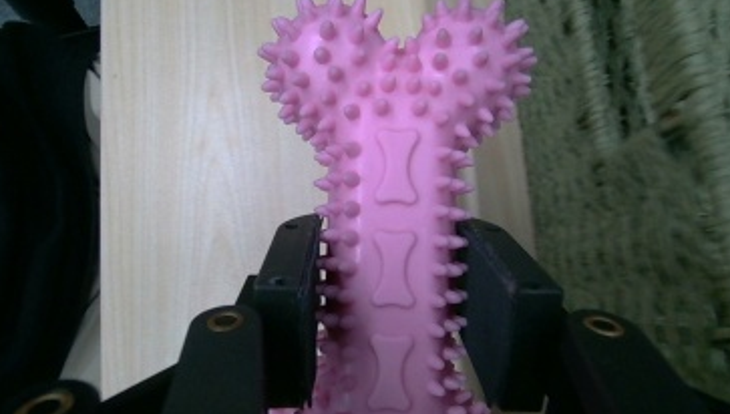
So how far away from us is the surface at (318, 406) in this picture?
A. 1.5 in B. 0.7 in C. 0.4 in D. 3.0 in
D
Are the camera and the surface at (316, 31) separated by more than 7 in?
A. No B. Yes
A
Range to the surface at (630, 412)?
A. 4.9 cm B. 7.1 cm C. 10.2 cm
A
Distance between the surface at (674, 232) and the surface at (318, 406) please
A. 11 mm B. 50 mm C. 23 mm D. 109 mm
D
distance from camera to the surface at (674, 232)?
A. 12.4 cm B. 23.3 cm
A
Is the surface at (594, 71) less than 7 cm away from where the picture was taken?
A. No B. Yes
A
